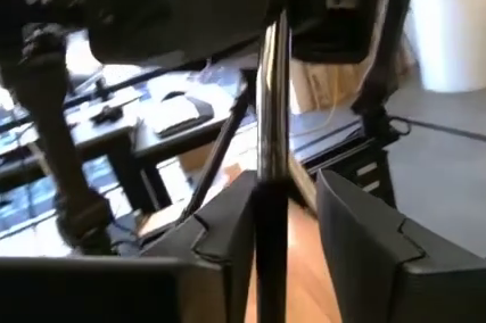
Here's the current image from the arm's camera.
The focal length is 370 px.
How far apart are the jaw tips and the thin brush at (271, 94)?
The gap is 30mm.

